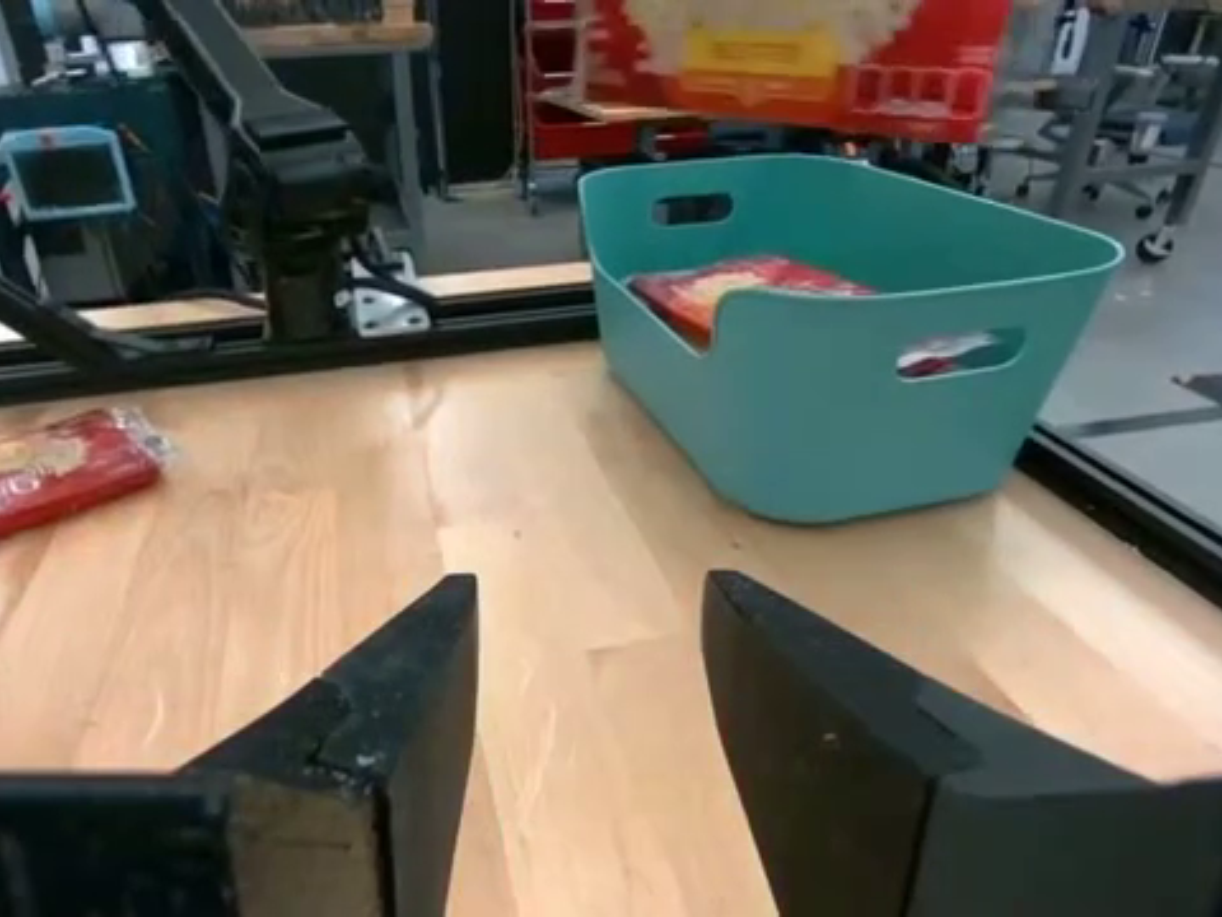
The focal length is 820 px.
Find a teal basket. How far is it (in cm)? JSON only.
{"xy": [828, 441], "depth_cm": 35.4}
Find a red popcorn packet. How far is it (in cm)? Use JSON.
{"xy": [21, 482], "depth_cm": 42.4}
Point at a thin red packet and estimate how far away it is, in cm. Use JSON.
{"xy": [683, 294], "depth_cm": 46.2}
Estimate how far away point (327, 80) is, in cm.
262.2
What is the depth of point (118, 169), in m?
2.284
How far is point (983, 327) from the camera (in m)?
0.327
